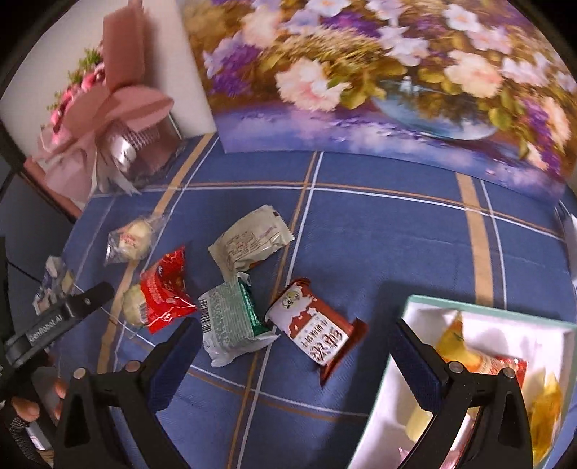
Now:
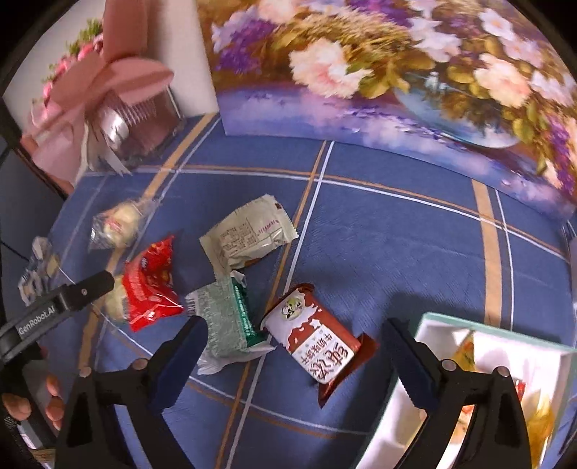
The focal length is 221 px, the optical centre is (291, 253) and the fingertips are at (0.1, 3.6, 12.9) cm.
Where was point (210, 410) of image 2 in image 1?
[222, 401]
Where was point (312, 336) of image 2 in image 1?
[310, 323]
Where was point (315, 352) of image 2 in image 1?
[313, 337]
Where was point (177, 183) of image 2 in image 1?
[183, 200]
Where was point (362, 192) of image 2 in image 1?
[350, 195]
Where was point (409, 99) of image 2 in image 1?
[387, 104]
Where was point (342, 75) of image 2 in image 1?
[324, 90]
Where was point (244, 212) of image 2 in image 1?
[246, 221]
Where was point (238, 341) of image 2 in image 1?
[245, 331]
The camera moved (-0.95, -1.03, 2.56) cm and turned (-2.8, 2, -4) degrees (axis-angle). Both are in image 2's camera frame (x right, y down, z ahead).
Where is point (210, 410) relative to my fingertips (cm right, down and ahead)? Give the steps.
Match in image 1: (222, 401)
Lens distortion: too large to triangulate
Estimated depth ≈ 14.7 cm
Right of the camera ≈ -7.1 cm
Down from the camera ≈ 13.6 cm
From the fingertips = (right, down, depth) - fingertips = (-7.1, 13.6, 14.7) - (0.1, 3.6, 12.9) = (-7.2, 10.0, 1.8) cm
Between the fingers? no
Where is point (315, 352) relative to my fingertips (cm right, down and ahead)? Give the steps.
Match in image 1: (313, 337)
Lens distortion: too large to triangulate
Estimated depth ≈ 13.9 cm
Right of the camera ≈ 1.6 cm
Down from the camera ≈ 6.7 cm
From the fingertips = (right, down, depth) - fingertips = (1.6, 6.7, 13.9) - (0.1, 3.6, 12.9) = (1.5, 3.1, 1.0) cm
Between the fingers? no
